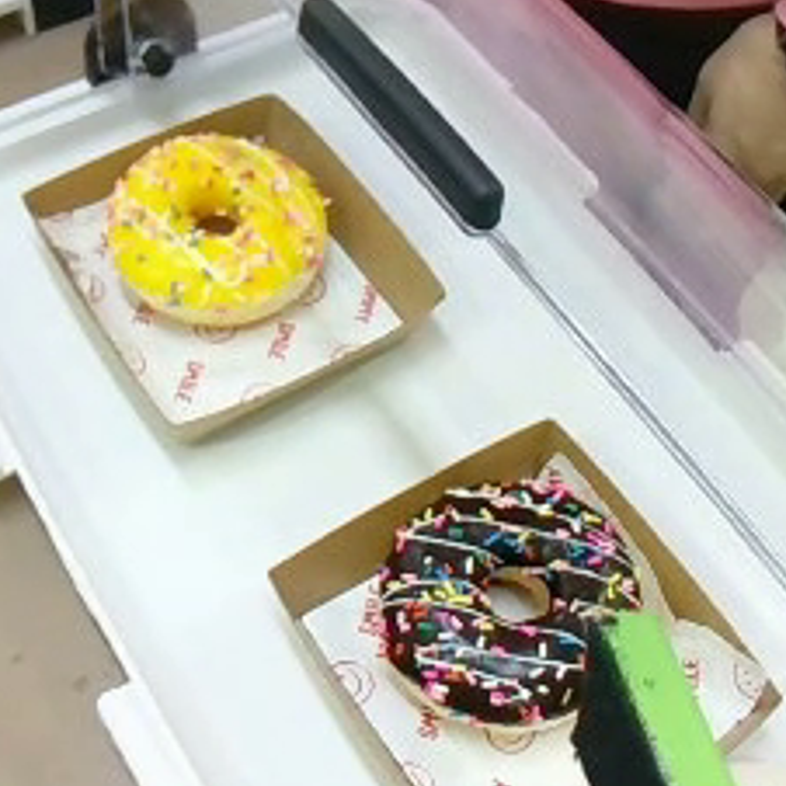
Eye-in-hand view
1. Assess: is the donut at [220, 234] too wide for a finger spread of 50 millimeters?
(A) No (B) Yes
(B) Yes
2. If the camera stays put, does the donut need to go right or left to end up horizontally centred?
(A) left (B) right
(B) right
